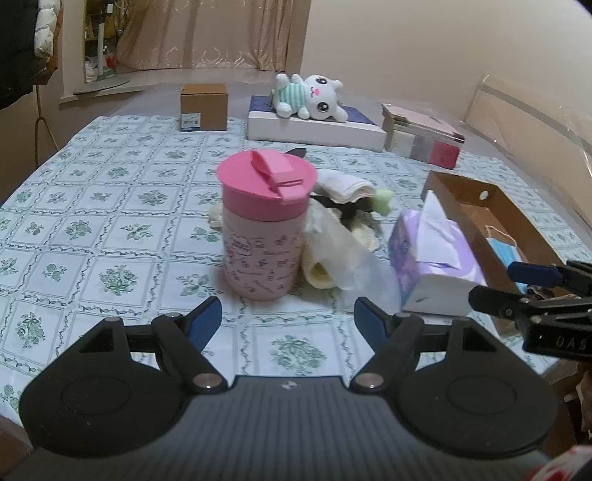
Not the pixel distance, the real one: how far is the purple tissue box at (432, 259) from the patterned tablecloth at (93, 207)? Reply in plain English. roughly 0.483 m
Tell me the distance from the viewpoint to the flat white box at (314, 128). Reply in plain English. Its depth is about 0.635 m.
Does the blue face mask at (504, 248) appear deeper in the image than the plush toy at (310, 97)? Return a boolean. false
Is the spot at pixel (500, 282) nearer the camera than the cardboard tray at (477, 207) is? Return a boolean. true
Which of the purple tissue box at (432, 259) and the spot at pixel (175, 217) is the camera farther from? Reply in plain English. I'd go with the spot at pixel (175, 217).
